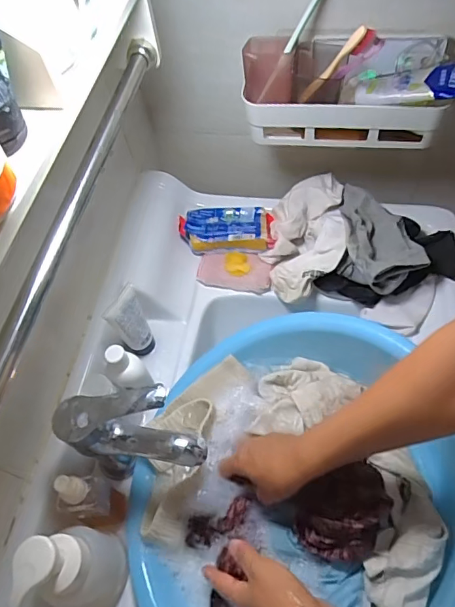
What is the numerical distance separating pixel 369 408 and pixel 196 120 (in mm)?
543

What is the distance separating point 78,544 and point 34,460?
0.11 meters

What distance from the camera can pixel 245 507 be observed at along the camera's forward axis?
20.90 inches

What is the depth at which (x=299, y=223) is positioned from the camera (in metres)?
0.68

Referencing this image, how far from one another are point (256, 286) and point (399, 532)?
1.158ft

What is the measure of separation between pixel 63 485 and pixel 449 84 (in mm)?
583

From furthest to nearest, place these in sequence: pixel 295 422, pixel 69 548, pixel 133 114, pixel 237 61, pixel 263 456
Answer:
pixel 133 114
pixel 237 61
pixel 295 422
pixel 263 456
pixel 69 548

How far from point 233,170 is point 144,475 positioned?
515mm

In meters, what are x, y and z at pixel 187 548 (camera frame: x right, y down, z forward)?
(-0.043, 0.263, 0.519)

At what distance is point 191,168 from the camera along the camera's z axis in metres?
0.81

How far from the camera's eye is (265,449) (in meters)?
0.49

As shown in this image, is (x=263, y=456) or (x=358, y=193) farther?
(x=358, y=193)

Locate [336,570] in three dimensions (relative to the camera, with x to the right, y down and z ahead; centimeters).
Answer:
(10.9, 26.3, 47.6)

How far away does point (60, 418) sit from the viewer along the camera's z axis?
449 millimetres

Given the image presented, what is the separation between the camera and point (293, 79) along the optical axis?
1.806ft

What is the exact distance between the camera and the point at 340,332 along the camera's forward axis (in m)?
0.55

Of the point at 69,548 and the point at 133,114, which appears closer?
the point at 69,548

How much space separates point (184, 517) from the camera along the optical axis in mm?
528

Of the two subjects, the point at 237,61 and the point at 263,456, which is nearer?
the point at 263,456

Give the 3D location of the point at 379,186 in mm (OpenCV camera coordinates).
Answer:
(264, -203, 786)

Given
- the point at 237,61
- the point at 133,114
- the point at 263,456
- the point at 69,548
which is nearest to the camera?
the point at 69,548

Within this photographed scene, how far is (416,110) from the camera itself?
21.14 inches

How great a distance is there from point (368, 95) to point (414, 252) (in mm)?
206
